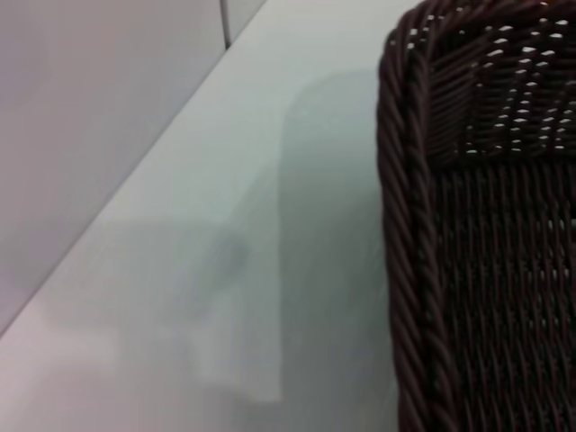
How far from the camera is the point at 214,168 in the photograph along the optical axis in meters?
0.299

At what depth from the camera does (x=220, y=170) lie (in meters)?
0.299

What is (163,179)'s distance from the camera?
29.7 centimetres

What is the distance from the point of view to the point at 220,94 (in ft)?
1.045

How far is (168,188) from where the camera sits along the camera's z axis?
295mm

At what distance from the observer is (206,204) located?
292 millimetres
